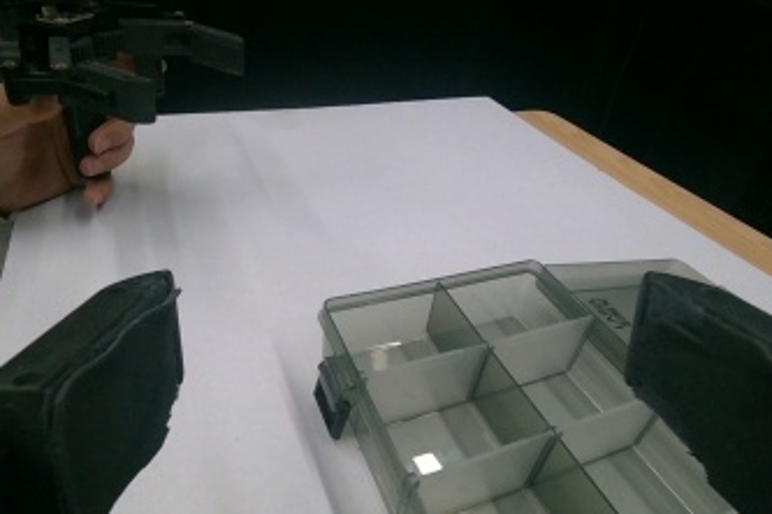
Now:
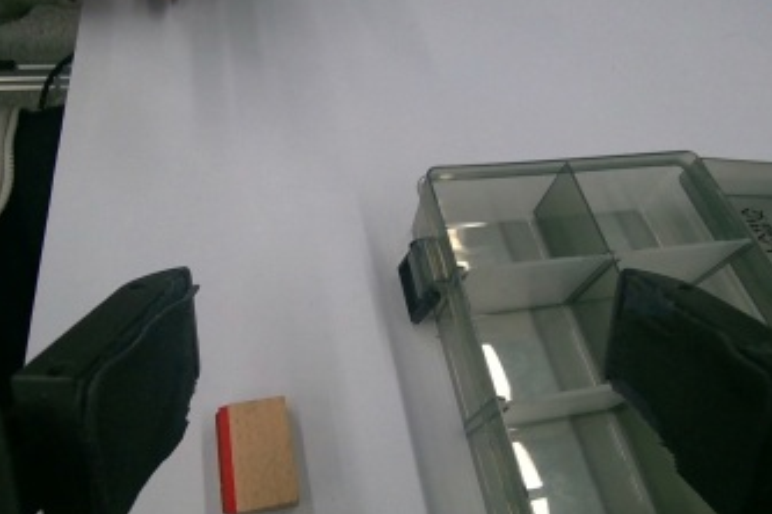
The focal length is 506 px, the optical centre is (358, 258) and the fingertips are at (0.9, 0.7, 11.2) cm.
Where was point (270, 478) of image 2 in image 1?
out of view
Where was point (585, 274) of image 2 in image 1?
[472, 365]
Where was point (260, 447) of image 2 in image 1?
out of view
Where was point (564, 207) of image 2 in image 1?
[450, 321]
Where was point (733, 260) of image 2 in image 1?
[589, 336]
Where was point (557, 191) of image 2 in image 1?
[439, 307]
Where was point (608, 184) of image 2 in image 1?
[481, 297]
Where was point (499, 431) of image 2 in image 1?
[419, 510]
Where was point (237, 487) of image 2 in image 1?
out of view
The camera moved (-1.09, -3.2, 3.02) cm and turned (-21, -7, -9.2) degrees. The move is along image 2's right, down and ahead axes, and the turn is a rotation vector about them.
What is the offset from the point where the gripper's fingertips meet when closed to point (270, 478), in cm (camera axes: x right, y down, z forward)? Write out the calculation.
Same point in image 1: out of view, so can't triangulate
Depth by eye ≈ 16.5 cm
Right of the camera = (x − centre x) × depth / focal length = (270 − 358) × 16.5 / 506 = -2.9 cm
Down from the camera = (y − centre y) × depth / focal length = (478 − 258) × 16.5 / 506 = 7.2 cm
From the fingertips = (right, down, depth) − fingertips = (-2.9, 7.2, 16.5) − (0.9, 0.7, 11.2) = (-3.8, 6.5, 5.3) cm
Is that point where the fingertips would close? no
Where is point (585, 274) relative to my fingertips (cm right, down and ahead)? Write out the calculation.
Same point in image 1: (472, 365)
Lens distortion: small
With the camera's turn undone = (472, 365) rotated by (21, 7, 9.2) degrees = (533, 201)
Shift in y = 201 − 274 = -73 px
Pixels from centre = 201 − 258 = -57 px
Depth = (focal length × move down − pixels from centre × move ahead) / shift = (506 × (-3.2) − (-57) × 3.02) / (-73) = (-1619.2 − (-172.14)) / (-73) = -1447.06 / (-73) = 19.8 cm
Right of the camera = (x − centre x) × depth / focal length = (585 − 358) × 19.8 / 506 = 8.9 cm
Down from the camera = (y − centre y) × depth / focal length = (274 − 258) × 19.8 / 506 = 0.6 cm
From the fingertips = (right, down, depth) − fingertips = (8.9, 0.6, 19.8) − (0.9, 0.7, 11.2) = (8.0, -0.1, 8.6) cm
Is that point where the fingertips would close? no
